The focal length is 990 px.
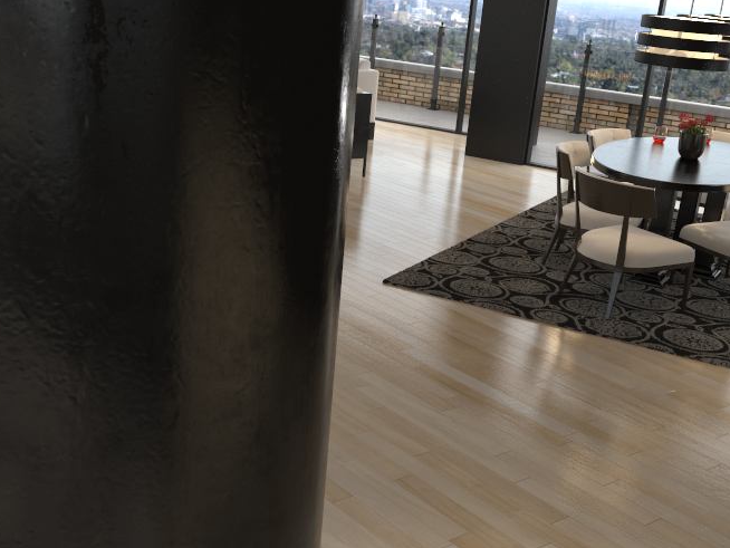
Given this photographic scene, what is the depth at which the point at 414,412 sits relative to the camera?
432 cm

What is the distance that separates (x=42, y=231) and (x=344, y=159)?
0.37m

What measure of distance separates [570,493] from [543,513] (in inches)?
8.5

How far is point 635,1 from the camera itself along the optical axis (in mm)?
9501

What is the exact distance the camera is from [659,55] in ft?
18.7

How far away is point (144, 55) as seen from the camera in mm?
980

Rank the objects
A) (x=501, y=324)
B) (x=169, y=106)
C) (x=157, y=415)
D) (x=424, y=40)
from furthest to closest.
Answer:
(x=424, y=40)
(x=501, y=324)
(x=157, y=415)
(x=169, y=106)

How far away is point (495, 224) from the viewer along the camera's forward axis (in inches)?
305

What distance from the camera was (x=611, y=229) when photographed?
603 centimetres

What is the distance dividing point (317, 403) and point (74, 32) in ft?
1.78

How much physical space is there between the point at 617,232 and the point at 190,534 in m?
5.13

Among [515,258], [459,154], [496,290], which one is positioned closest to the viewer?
[496,290]

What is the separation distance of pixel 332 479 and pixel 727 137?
5.48 metres

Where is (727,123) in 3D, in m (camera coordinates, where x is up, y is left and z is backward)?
(1.39, -3.37, -9.31)

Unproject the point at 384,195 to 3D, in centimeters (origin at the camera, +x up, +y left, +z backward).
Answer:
(66, -16, -839)

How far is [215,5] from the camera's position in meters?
0.99

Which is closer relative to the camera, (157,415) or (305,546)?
(157,415)

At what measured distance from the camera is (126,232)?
103cm

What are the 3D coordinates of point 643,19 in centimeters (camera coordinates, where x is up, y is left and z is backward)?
(146, -160, -580)

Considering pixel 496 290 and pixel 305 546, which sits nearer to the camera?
pixel 305 546

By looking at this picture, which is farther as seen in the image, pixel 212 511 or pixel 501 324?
pixel 501 324

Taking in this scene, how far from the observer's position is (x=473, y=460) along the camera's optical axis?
3.93 m

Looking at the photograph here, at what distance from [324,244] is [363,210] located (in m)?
6.67
